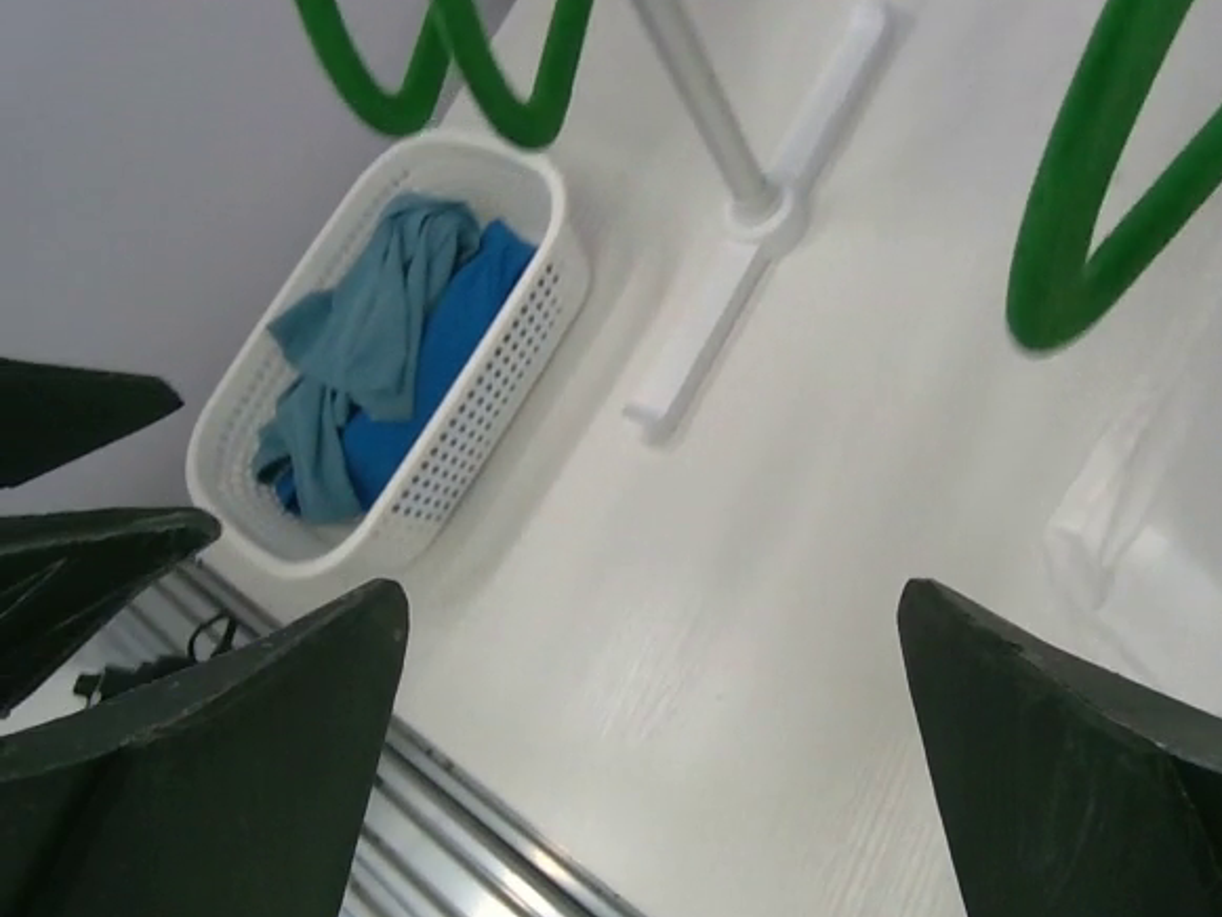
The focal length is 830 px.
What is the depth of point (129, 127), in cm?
67.6
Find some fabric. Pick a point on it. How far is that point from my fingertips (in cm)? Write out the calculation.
Where the fingertips would meet: pixel (652, 592), depth ≈ 14.9 cm
Fabric: pixel (348, 337), depth ≈ 64.2 cm
Forward = object depth − fingertip depth = 64.2 − 14.9 = 49.3 cm
Right of the fingertips ≈ -25.0 cm
Down from the fingertips ≈ -13.2 cm
Distance = √(forward² + right² + down²) = √(49.3² + (-25.0)² + (-13.2)²) = 56.8 cm
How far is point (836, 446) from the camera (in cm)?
51.5
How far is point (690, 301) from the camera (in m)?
0.580
